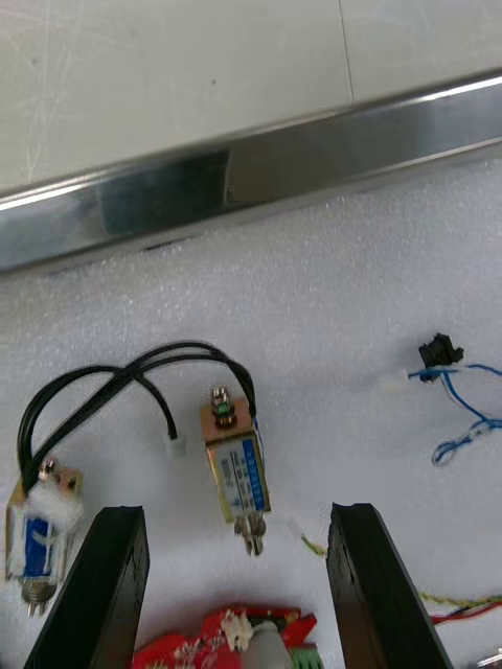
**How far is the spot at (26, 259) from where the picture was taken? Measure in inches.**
2.7 inches.

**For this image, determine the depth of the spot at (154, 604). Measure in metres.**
0.143 metres.

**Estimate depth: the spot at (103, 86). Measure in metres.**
0.088 metres.

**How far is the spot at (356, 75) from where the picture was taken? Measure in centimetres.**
9.6 centimetres.

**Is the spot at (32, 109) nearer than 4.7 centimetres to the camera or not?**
No.

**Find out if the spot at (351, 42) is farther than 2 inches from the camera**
Yes.

